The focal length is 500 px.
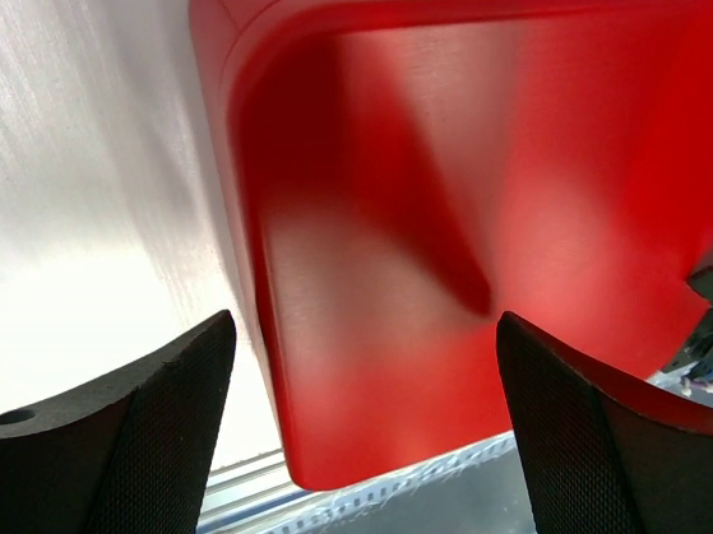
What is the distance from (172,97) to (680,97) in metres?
0.133

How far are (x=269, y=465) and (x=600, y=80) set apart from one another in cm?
27.4

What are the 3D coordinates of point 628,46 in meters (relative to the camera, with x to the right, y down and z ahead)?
(0.058, -0.047, 0.103)

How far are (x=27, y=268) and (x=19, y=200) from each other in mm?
26

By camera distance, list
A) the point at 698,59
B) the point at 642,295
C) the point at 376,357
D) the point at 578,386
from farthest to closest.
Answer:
the point at 642,295, the point at 376,357, the point at 698,59, the point at 578,386

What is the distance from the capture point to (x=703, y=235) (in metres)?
0.162

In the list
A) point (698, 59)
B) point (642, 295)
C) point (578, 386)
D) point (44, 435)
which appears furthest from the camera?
point (642, 295)

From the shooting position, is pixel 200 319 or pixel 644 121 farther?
pixel 200 319

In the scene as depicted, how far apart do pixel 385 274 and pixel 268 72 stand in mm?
58

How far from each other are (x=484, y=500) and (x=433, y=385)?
0.400 metres

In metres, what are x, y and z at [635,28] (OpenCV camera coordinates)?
(0.058, -0.050, 0.101)

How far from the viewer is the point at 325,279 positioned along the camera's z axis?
0.118 metres

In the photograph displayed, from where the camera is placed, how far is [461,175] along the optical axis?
0.362 feet

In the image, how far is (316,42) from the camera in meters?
0.081

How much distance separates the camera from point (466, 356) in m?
0.160

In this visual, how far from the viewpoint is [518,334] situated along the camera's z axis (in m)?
0.125

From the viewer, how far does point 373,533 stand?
441 millimetres

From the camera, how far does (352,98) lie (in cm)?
8.9

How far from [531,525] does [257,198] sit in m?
0.698

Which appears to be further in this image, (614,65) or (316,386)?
(316,386)

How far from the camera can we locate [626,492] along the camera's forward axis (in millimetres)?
71

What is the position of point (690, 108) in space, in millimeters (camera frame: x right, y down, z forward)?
(84, -40, 121)

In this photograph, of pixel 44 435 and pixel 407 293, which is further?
pixel 407 293
